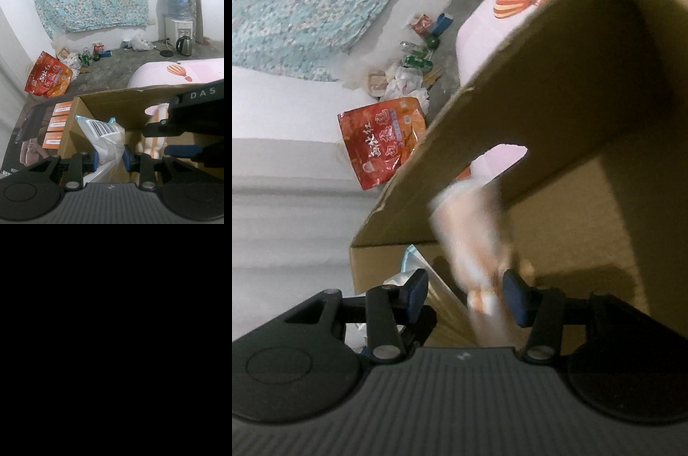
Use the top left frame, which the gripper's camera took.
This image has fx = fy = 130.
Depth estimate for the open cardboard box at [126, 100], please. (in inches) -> That's 7.5 in.
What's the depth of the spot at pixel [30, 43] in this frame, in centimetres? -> It's 90.2 cm away.
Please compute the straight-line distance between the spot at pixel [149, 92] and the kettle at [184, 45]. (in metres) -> approx 1.306 m
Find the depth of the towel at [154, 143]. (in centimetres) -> 17.4 cm from the camera.
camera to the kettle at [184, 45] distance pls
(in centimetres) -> I'd say 105.5 cm.
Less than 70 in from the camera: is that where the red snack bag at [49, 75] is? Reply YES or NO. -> YES
